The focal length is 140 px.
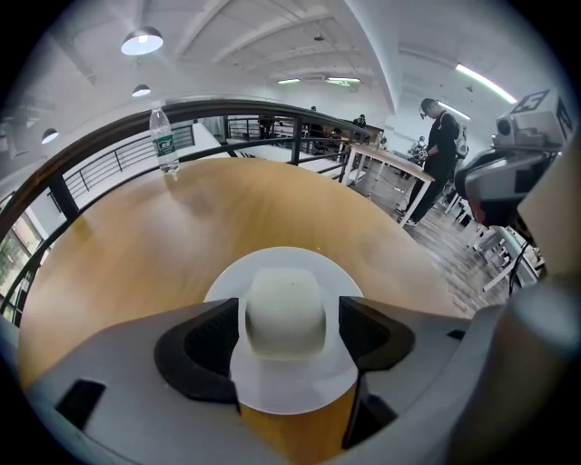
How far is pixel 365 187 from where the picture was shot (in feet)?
7.766

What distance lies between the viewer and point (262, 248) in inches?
6.53

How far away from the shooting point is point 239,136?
4.618 m

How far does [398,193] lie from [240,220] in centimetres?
337.5

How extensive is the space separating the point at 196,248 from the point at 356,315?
18.1 cm

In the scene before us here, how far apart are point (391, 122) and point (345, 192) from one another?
6445 mm

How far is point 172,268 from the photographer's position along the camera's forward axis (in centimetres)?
12.8

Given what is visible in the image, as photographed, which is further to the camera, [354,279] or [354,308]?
[354,279]

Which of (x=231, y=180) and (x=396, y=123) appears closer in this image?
(x=231, y=180)

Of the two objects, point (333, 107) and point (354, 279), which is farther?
point (333, 107)

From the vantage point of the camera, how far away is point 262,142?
0.750m

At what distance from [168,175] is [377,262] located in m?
0.552

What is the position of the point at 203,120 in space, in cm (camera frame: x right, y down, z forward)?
(-328.2, -420.9, 387.9)

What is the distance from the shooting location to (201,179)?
29.8 centimetres

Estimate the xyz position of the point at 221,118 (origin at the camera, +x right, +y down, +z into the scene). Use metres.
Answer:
(-2.730, -4.450, 4.210)

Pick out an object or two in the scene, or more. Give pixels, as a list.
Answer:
- clear water bottle (166,141)

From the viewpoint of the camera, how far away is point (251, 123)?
13.177 ft

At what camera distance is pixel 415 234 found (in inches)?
58.81
